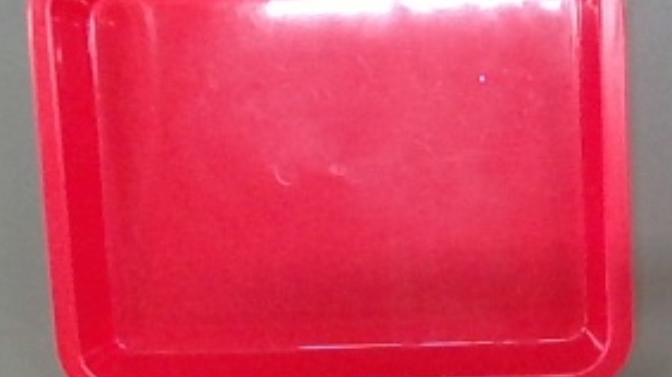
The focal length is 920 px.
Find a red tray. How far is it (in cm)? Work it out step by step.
Position in the image: (336, 164)
Opposite edges: (42, 175), (626, 158)
Span in the image = √((626 - 42)² + (175 - 158)²) = 584 px
Real span ≈ 32.8 cm
Distance from the camera = focal length · real span / span in the image = 920 · 32.8 / 584 = 51.7 cm
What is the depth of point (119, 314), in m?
0.55
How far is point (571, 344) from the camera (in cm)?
53.6
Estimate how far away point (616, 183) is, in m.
0.51
